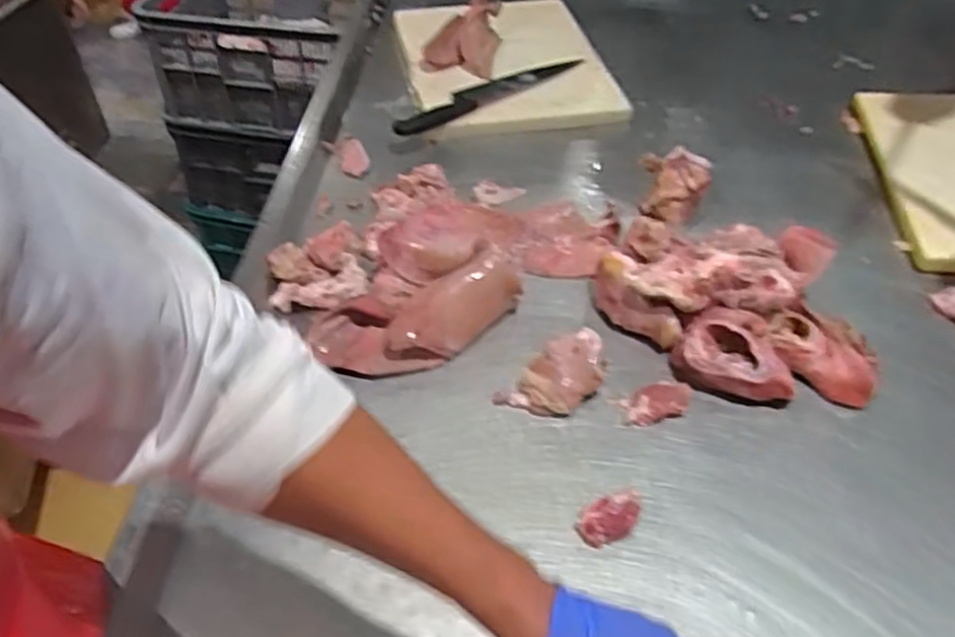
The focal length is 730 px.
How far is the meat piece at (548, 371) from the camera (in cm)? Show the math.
Endpoints: (510, 407), (594, 330)
Physical size ~ 11.7 cm
Size in the image = sqrt((594 - 510)**2 + (407 - 330)**2) = 114 px
Distance from the camera = focal length * physical size / size in the image = 730 * 11.7 / 114 = 74.9 cm
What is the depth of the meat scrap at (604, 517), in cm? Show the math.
Endpoints: (576, 520), (639, 520)
Physical size ~ 5.6 cm
Size in the image = 639 - 576 = 63 px
Distance from the camera = focal length * physical size / size in the image = 730 * 5.6 / 63 = 64.9 cm
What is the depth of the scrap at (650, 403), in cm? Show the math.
Endpoints: (621, 412), (693, 392)
Physical size ~ 7.5 cm
Size in the image = sqrt((693 - 621)**2 + (412 - 392)**2) = 75 px
Distance from the camera = focal length * physical size / size in the image = 730 * 7.5 / 75 = 73.0 cm
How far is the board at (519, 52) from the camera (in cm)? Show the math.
Endpoints: (405, 76), (602, 59)
Physical size ~ 31.6 cm
Size in the image = sqrt((602 - 405)**2 + (76 - 59)**2) = 198 px
Distance from the camera = focal length * physical size / size in the image = 730 * 31.6 / 198 = 116.5 cm
